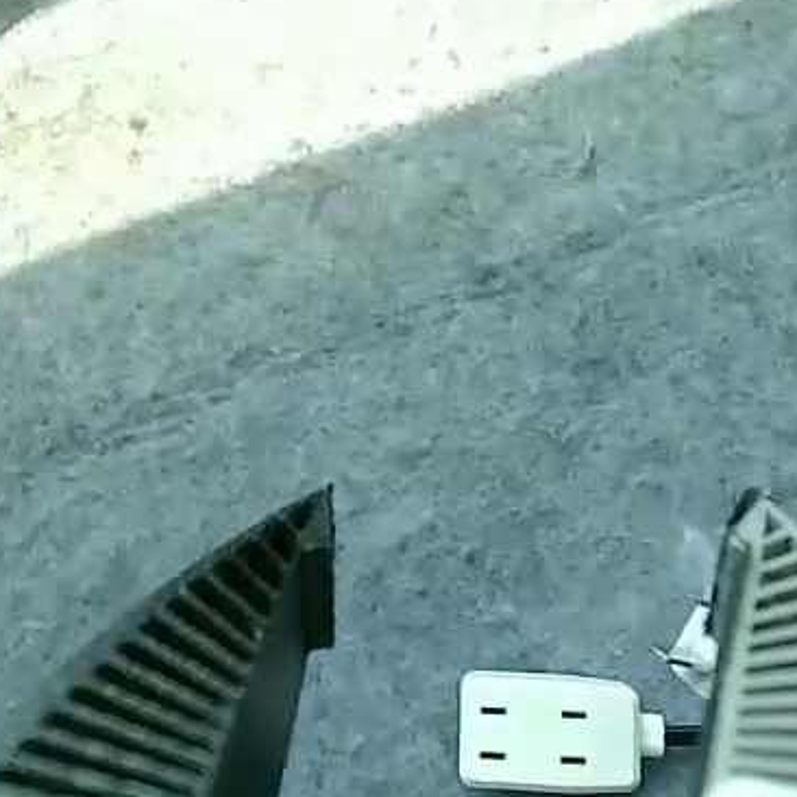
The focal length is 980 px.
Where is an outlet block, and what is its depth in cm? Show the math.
Position in the image: (556, 732)
Endpoints: (458, 729), (665, 739)
Span in pixels = sqrt((665 - 458)**2 + (739 - 729)**2) = 207 px
True span ~ 5.6 cm
Distance = focal length * true span / span in pixels = 980 * 5.6 / 207 = 26.5 cm
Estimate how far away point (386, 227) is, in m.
0.314
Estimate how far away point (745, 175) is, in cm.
30.6
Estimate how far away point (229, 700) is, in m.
0.094
